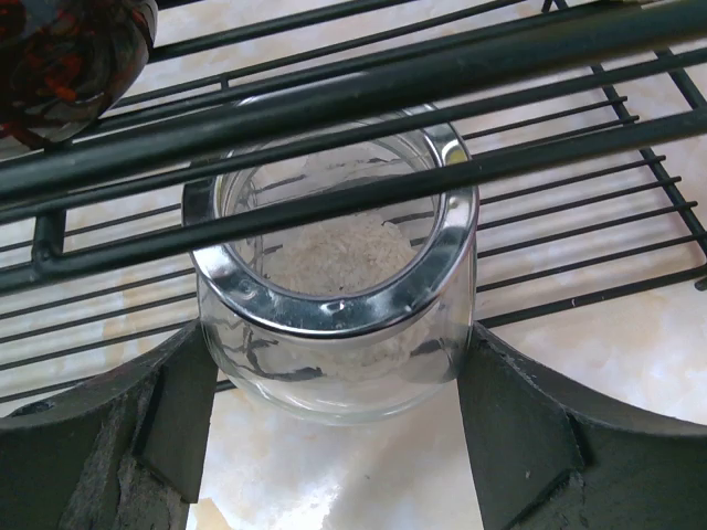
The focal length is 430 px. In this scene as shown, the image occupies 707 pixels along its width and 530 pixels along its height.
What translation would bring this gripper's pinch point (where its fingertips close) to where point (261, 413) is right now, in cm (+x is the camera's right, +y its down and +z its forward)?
(-3.9, 4.7, 5.1)

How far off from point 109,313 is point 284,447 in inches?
4.58

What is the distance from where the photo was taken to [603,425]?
0.064 metres

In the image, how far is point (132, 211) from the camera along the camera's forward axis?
0.815 feet

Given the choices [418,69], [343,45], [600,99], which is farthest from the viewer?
[343,45]

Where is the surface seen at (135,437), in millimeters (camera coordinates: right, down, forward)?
(-42, 32, 82)

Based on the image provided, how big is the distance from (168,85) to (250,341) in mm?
239

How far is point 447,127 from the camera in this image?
102mm

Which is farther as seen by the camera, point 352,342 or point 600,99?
point 600,99

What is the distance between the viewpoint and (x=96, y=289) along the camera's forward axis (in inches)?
9.13

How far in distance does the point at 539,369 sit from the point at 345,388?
0.158 ft

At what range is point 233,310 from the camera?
0.090 metres

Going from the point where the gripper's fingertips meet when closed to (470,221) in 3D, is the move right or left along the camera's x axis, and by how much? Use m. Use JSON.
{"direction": "right", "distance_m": 0.029}

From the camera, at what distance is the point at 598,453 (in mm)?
65

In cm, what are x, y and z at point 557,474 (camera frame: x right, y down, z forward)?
(3.7, 3.7, 7.7)

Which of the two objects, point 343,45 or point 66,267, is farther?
point 343,45

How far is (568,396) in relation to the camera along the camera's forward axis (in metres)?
0.083

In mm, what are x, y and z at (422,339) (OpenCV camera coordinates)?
(18, 19, 113)

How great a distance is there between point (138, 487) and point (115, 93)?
0.076 m

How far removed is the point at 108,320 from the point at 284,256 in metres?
0.150

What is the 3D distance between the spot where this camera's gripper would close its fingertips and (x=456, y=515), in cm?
9.8

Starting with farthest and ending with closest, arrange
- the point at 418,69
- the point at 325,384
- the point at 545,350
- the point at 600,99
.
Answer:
the point at 600,99
the point at 545,350
the point at 325,384
the point at 418,69

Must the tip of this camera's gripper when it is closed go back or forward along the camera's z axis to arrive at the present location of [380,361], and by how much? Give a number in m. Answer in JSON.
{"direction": "back", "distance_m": 0.039}

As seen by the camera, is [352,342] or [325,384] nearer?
[352,342]

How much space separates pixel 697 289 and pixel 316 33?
263 mm

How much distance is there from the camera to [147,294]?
22.8 cm

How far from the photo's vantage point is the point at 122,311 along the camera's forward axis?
0.224 metres
